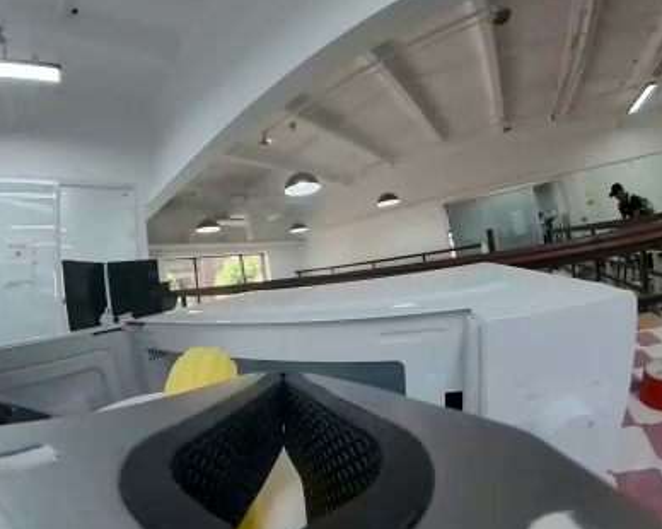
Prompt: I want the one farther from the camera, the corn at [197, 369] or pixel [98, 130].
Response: I'd go with pixel [98, 130].

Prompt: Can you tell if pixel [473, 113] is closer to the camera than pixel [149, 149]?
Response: No.

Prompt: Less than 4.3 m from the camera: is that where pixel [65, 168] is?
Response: Yes.

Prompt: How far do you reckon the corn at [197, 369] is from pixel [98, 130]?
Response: The distance is about 3.65 m.

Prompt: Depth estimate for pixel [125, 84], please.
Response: 2.01 m.

